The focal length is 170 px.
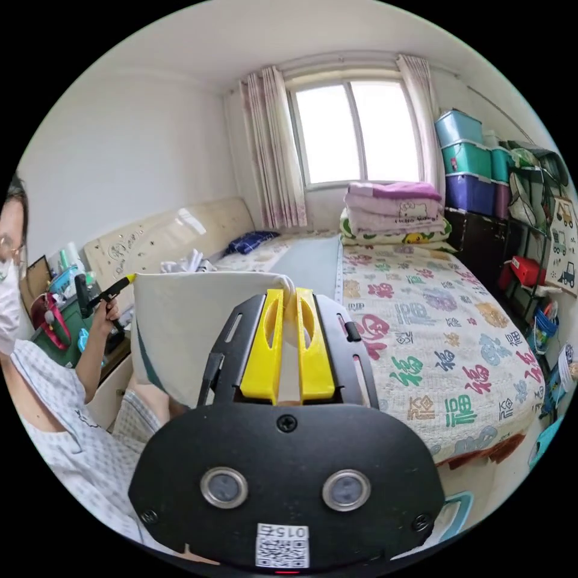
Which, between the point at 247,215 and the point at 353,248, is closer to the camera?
the point at 353,248

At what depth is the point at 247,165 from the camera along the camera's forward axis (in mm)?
2239

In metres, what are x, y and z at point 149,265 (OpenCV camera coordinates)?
(-1.328, -0.263, 1.298)

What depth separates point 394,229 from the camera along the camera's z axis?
1.353 metres

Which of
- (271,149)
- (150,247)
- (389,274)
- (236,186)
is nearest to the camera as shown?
(389,274)

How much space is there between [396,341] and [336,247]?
48.33 inches

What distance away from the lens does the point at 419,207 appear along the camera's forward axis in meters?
1.134

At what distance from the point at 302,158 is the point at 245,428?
9.686 ft

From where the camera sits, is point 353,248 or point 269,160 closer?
point 353,248

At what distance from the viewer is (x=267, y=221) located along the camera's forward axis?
256.7cm

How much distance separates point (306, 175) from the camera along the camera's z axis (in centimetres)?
223.4

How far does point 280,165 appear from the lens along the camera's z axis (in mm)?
1987

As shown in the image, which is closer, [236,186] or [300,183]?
[300,183]

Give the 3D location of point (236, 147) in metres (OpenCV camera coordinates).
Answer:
(-0.841, -2.390, 2.105)

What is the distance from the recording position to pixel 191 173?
166.6cm

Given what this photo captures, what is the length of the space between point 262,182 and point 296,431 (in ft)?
9.204

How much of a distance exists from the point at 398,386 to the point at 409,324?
330 mm

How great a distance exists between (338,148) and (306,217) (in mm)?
1224

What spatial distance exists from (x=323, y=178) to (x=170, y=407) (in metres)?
3.037

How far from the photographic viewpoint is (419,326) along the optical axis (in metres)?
0.638

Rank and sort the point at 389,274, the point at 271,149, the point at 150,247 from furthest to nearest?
1. the point at 271,149
2. the point at 150,247
3. the point at 389,274

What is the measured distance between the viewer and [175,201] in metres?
1.578

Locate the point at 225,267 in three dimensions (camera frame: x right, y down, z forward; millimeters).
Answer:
(-636, -264, 1664)
